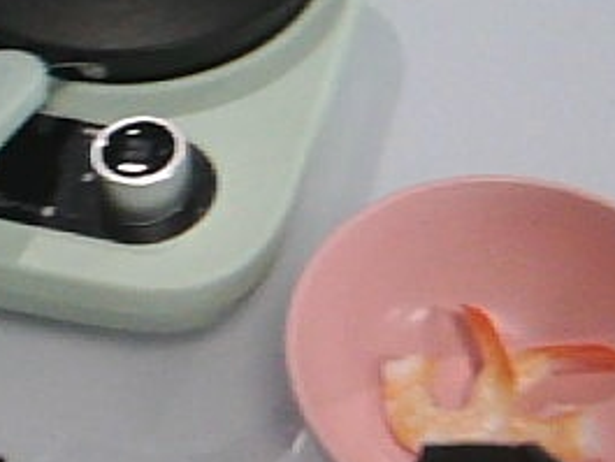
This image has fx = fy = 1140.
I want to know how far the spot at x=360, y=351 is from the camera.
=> 15.1 inches
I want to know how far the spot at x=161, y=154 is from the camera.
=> 14.6 inches
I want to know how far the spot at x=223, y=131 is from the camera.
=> 15.9 inches
